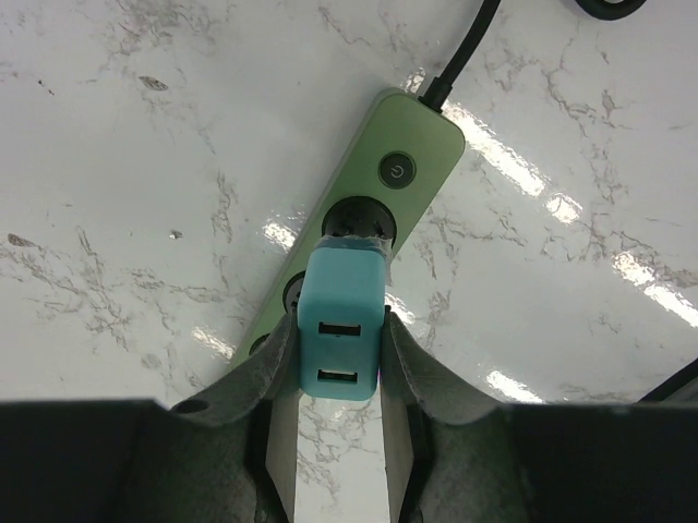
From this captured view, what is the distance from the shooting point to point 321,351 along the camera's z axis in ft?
0.430

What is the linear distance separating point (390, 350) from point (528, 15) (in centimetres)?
17.8

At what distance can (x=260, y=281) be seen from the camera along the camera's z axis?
0.256 m

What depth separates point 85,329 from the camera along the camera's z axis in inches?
10.75

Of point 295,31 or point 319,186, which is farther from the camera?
point 319,186

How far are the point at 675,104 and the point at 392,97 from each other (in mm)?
147

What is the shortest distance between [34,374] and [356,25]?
302mm

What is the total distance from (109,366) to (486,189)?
26.6 cm

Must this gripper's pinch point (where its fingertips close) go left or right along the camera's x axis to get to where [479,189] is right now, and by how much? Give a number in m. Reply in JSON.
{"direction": "right", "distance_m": 0.073}

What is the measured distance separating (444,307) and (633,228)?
11.4 centimetres

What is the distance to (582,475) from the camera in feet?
0.101

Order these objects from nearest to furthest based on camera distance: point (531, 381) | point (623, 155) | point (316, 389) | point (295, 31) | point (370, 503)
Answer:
point (316, 389), point (295, 31), point (623, 155), point (531, 381), point (370, 503)

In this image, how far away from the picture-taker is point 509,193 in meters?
0.231

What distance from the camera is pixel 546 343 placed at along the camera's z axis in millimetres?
271

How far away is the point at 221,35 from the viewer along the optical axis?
0.663ft

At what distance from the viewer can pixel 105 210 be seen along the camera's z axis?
9.42 inches

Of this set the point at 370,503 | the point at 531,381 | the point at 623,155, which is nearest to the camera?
the point at 623,155

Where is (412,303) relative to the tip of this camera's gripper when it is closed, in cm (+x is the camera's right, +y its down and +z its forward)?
(4.2, 0.4, 11.2)

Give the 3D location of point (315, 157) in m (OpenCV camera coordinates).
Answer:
(-0.016, -0.055, 0.225)

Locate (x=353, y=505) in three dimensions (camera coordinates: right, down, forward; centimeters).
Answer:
(0.6, 19.4, 33.8)

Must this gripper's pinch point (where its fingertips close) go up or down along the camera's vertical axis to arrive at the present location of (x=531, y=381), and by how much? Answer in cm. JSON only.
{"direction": "down", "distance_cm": 5.9}

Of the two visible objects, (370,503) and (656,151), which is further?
(370,503)

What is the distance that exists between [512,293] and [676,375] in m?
0.135

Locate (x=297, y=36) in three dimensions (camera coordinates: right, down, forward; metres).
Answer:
(-0.024, -0.108, 0.202)

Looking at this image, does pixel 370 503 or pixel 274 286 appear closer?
pixel 274 286

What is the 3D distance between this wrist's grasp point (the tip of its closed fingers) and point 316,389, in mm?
25

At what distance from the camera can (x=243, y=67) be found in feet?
0.681
